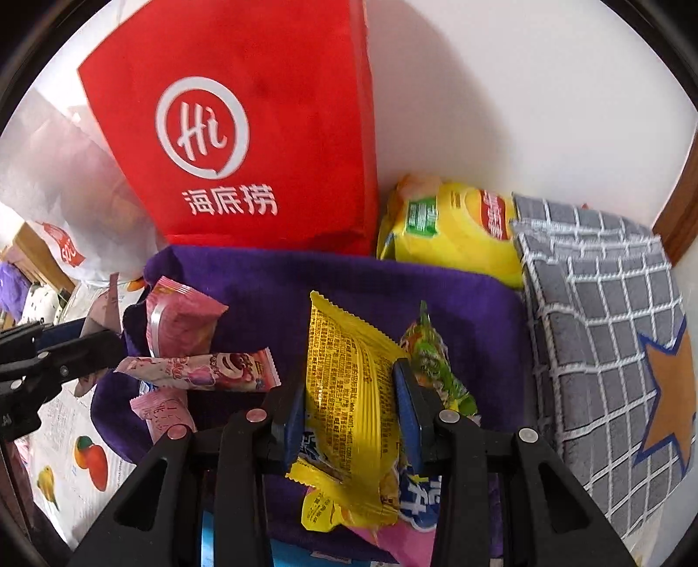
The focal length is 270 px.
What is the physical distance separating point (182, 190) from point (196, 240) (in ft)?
0.206

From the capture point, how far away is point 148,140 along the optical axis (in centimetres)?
13.7

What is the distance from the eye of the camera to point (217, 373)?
162 mm

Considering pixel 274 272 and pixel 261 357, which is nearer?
pixel 261 357

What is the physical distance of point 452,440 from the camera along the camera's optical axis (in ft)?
0.226

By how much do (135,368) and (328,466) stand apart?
0.146 m

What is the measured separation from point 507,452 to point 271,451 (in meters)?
0.072

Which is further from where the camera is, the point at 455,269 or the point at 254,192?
the point at 455,269

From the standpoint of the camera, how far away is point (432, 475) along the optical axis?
0.219 ft

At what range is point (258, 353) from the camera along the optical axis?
0.199 metres

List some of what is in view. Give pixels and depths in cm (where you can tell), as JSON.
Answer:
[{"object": "yellow crisp bag", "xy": [449, 227], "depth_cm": 21.5}, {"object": "yellow snack packet", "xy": [349, 393], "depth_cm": 10.1}, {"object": "grey checked cloth bag", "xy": [607, 332]}, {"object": "green packet", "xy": [436, 362], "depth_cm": 13.7}]

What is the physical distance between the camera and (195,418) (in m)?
0.174

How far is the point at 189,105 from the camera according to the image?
0.383 feet

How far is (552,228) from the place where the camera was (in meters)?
0.196

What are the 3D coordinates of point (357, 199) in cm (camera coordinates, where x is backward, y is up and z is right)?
(-17.2, 6.5, 0.2)

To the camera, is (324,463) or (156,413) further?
(156,413)

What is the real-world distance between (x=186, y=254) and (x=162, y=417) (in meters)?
0.169

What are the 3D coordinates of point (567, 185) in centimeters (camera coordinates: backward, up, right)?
(-22.4, 13.2, 25.3)
